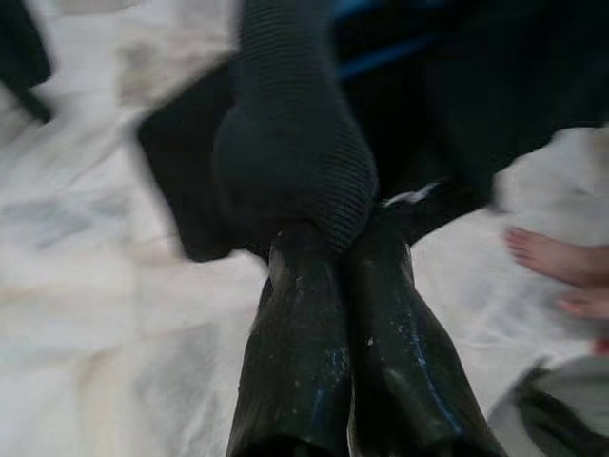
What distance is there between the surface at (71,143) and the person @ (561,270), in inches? 43.7 inches.
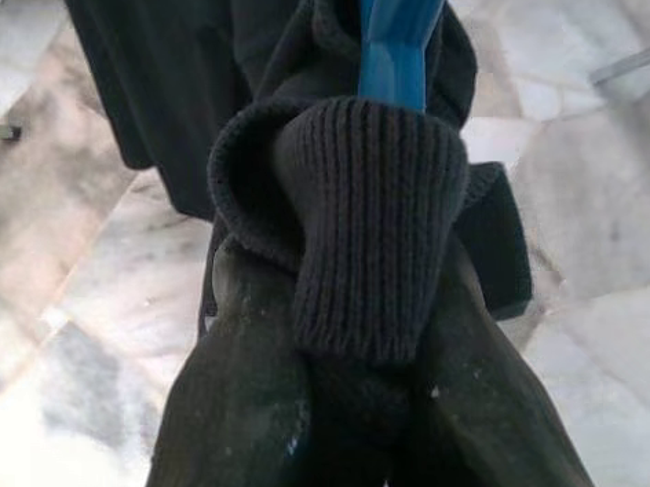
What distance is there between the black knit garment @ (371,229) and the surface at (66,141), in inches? 38.2 inches.
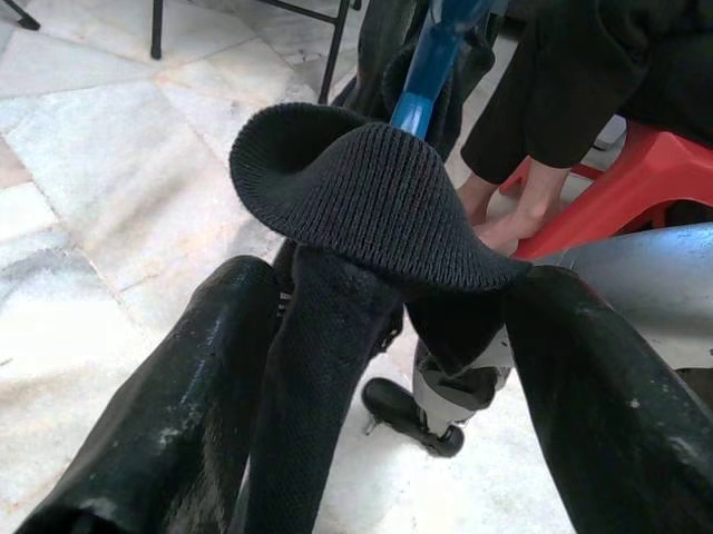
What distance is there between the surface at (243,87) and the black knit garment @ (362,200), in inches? 41.9 inches.
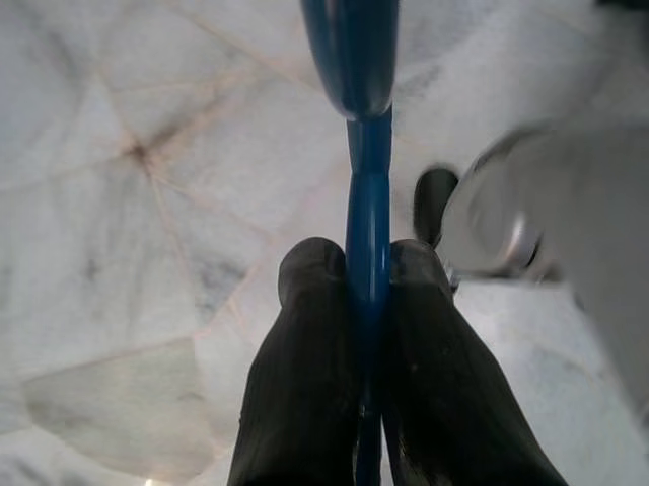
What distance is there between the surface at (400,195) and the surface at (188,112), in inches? 14.2 inches.
